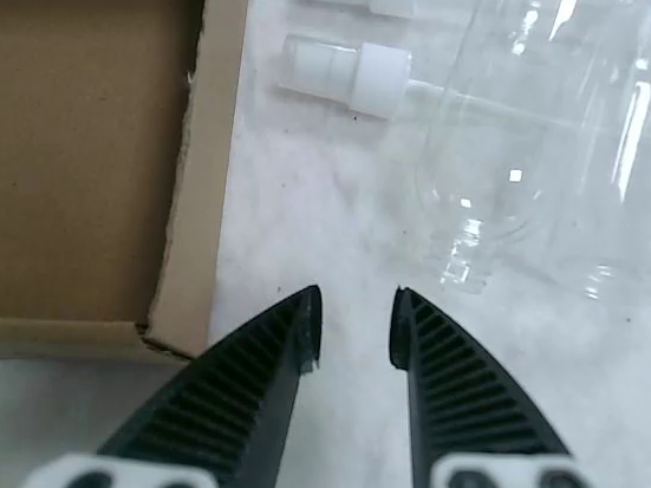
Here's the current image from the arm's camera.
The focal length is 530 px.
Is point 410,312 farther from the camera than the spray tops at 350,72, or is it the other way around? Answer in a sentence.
The spray tops at 350,72 lie farther out.
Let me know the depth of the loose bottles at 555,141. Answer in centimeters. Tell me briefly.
18.3 centimeters or so.
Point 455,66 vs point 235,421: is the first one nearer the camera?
No
